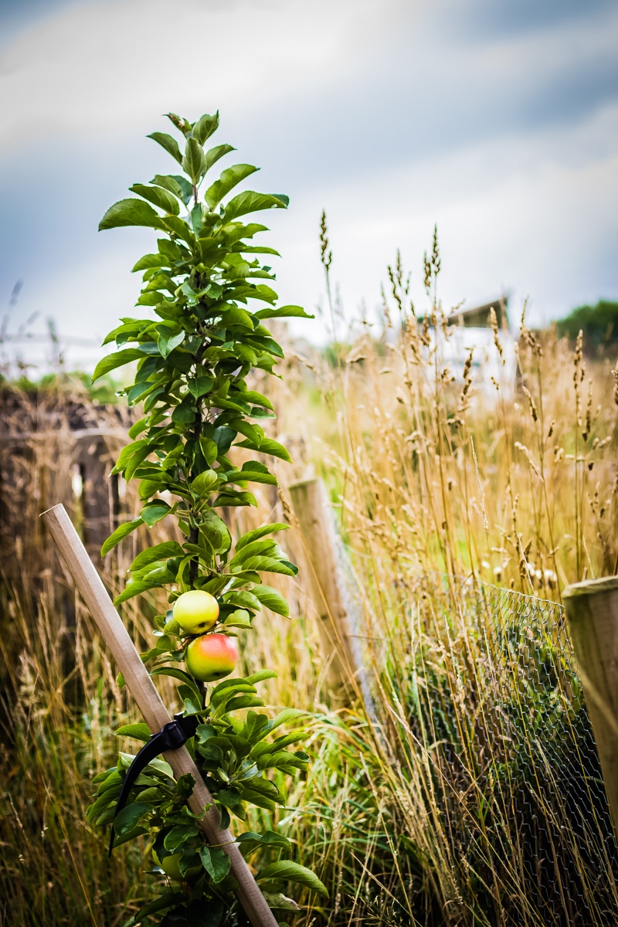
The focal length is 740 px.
1. How much length does the green leaf located at x=292, y=875 have? Round it.
That's around 0.10 m.
2. I'm curious how wide the black plastic tie is. Round it.
roughly 0.02 m
3. Estimate the distance from the camera to the green leaf located at x=292, y=875. Round it.
The camera is 1.09 m from the green leaf located at x=292, y=875.
